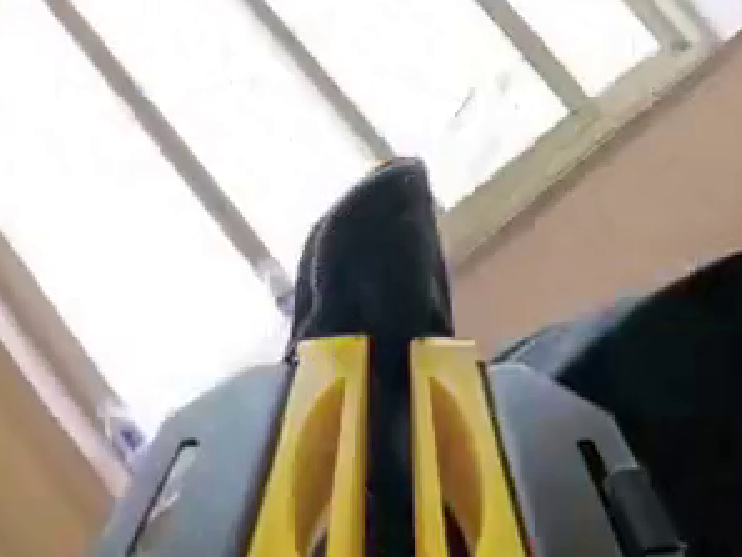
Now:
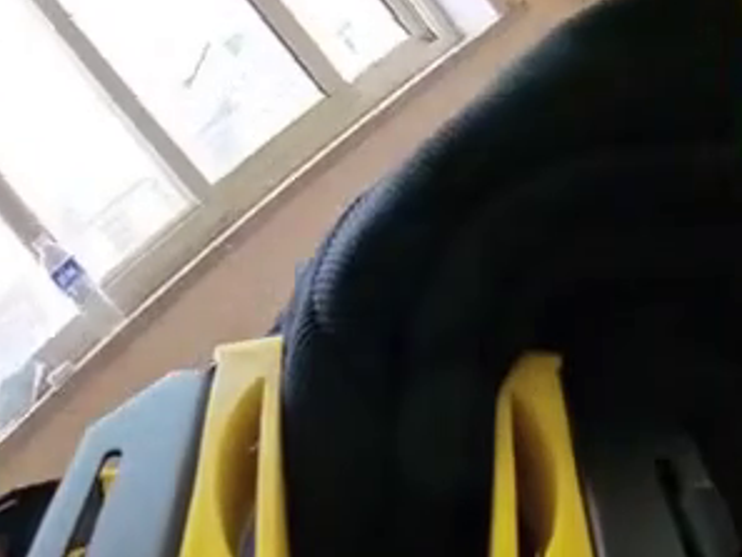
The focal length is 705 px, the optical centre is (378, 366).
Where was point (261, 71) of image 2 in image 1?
[500, 88]
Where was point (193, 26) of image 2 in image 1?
[427, 43]
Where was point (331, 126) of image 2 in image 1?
[575, 141]
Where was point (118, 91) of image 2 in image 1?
[350, 112]
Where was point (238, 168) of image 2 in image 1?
[485, 185]
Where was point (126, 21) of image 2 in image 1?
[357, 41]
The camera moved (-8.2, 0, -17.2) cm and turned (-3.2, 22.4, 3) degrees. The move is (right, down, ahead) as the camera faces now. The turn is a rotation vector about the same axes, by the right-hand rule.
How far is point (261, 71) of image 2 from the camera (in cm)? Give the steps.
Match in image 1: (500, 88)
Lens distortion: too large to triangulate
Estimated depth ~ 195.0 cm
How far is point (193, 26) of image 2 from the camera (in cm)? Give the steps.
Match in image 1: (427, 43)
Lens distortion: too large to triangulate
Estimated depth ~ 186.8 cm
